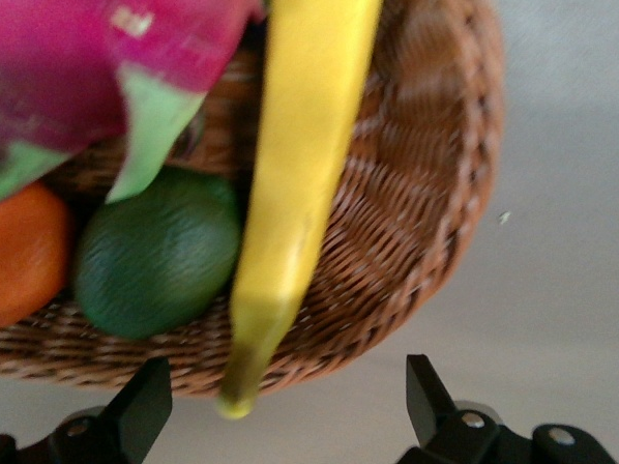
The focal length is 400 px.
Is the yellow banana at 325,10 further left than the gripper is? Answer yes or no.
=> No.
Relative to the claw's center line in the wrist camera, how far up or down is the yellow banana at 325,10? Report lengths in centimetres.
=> Should be 12.7 centimetres up.
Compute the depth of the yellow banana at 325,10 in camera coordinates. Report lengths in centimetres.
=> Estimated at 12.3 centimetres.
